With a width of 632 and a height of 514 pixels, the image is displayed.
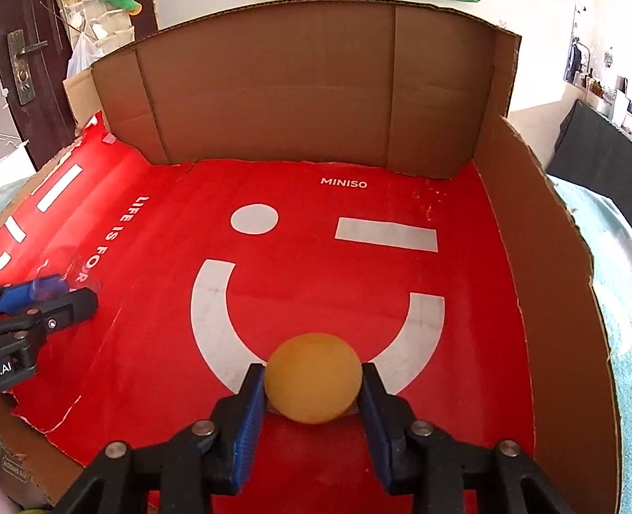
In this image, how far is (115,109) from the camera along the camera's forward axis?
22.9 centimetres

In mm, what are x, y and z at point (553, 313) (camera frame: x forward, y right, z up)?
(86, 89, -18)

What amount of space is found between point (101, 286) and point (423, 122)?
0.829 feet

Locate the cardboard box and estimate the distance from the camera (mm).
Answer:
(310, 77), 193 mm

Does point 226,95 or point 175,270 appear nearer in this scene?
point 175,270

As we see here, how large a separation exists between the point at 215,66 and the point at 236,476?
255mm

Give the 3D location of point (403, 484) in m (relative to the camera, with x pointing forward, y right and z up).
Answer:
(0.056, 0.022, -0.055)

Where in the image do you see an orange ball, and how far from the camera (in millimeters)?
(314, 376), 104 millimeters

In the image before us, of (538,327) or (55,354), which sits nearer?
(538,327)

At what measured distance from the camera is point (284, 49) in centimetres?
18.0

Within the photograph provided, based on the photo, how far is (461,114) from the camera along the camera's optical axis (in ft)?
0.60

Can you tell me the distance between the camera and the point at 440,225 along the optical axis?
19.3cm

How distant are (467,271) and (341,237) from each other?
80 mm

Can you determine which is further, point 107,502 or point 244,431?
point 244,431

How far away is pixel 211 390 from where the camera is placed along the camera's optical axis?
0.12 metres

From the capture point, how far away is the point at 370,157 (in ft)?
0.76

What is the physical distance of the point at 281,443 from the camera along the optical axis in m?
0.10

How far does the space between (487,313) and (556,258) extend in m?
0.05

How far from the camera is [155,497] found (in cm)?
7.9
